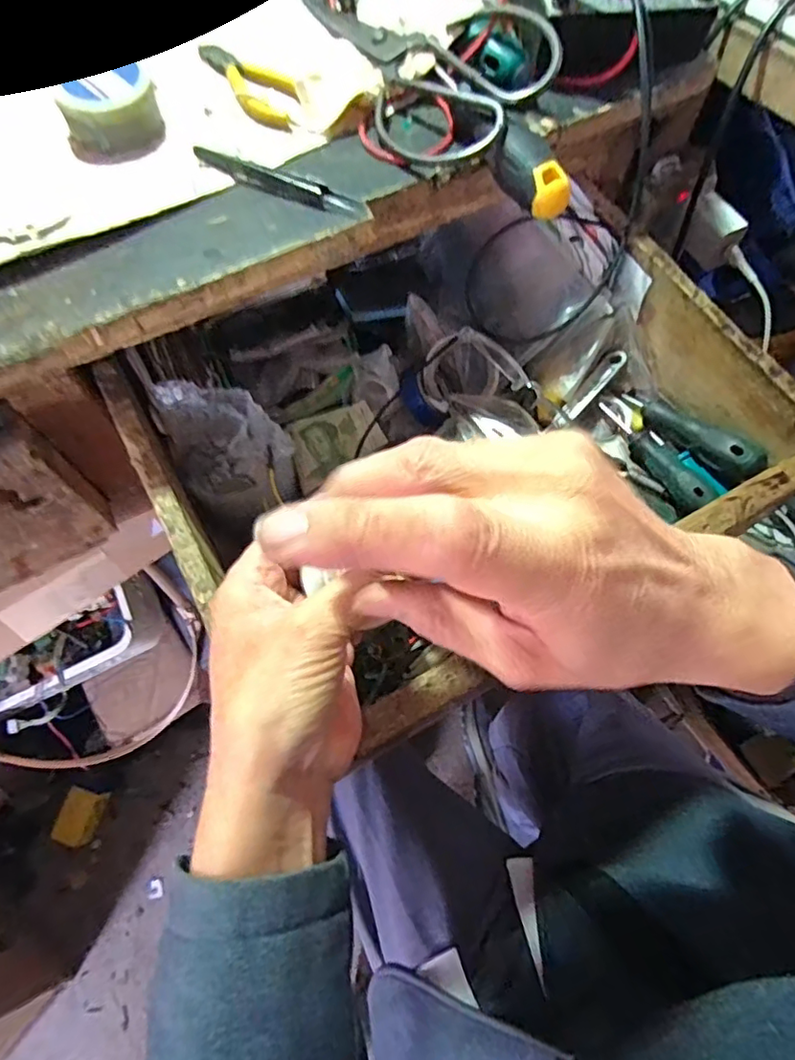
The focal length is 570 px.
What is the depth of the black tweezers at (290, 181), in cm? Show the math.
Edges: (196, 157), (370, 212)
Actual size parallel to the image plane ≈ 10.1 cm
Size in the image = √((370 − 196)² + (212 − 157)²) = 182 px
Depth = focal length × actual size / size in the image = 570 × 10.1 / 182 = 31.6 cm
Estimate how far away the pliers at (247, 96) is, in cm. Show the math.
Edges: (199, 57), (299, 99)
Actual size parallel to the image plane ≈ 6.8 cm
Size in the image = √((299 − 199)² + (99 − 57)²) = 108 px
Depth = focal length × actual size / size in the image = 570 × 6.8 / 108 = 35.9 cm
